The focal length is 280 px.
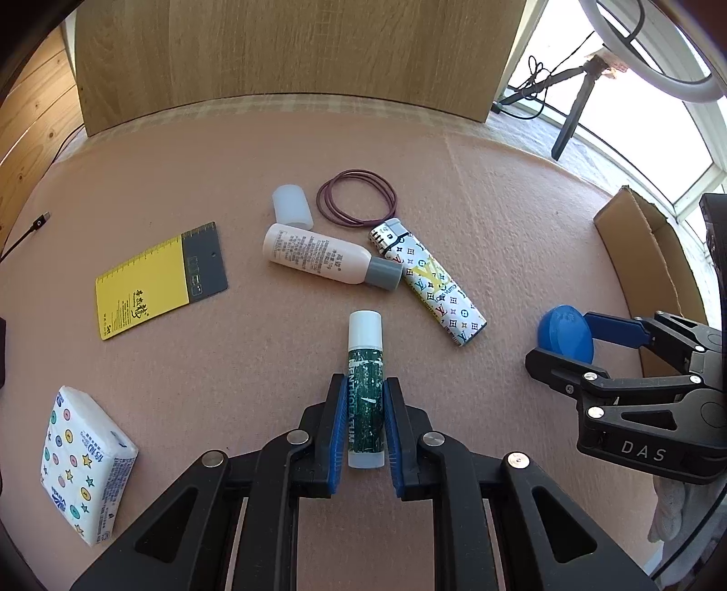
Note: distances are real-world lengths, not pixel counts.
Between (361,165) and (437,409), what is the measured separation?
0.565ft

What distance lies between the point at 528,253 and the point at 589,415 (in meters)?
0.138

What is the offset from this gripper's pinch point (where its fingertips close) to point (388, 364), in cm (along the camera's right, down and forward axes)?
(1.2, -0.8, 0.5)

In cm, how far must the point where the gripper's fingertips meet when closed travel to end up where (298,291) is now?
5.7

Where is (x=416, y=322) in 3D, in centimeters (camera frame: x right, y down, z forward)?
(2.7, 0.6, 14.6)

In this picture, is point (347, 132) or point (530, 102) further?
point (530, 102)

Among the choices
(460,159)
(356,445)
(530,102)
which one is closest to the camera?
(356,445)

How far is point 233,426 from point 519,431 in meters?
0.150

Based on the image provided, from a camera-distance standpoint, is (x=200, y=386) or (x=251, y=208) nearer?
(x=200, y=386)

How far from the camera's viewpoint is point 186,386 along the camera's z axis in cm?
11.4

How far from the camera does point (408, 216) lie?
175mm

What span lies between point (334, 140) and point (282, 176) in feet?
0.201

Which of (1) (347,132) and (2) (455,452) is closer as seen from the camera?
(2) (455,452)

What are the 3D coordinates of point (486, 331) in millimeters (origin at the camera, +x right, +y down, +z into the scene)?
(70, 12, 151)

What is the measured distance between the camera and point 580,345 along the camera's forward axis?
0.142 metres

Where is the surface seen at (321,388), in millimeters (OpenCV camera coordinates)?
(-20, 36, 126)

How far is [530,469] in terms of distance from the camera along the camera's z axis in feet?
0.192

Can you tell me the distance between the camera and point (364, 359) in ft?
0.391

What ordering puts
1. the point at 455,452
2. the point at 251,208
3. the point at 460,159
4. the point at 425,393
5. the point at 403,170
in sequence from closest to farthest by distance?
1. the point at 455,452
2. the point at 425,393
3. the point at 251,208
4. the point at 403,170
5. the point at 460,159

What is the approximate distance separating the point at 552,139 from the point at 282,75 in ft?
1.316

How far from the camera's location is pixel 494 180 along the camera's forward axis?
212 millimetres

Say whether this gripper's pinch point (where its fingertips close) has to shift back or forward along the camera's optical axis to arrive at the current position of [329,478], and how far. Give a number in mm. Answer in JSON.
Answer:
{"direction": "back", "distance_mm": 65}

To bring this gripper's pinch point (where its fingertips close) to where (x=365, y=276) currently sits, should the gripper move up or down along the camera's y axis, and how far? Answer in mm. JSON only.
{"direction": "up", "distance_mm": 51}

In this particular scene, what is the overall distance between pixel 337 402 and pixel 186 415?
7.9 centimetres

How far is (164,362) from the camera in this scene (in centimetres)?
11.6

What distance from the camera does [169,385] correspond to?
0.112 metres

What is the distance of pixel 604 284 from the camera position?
0.625ft
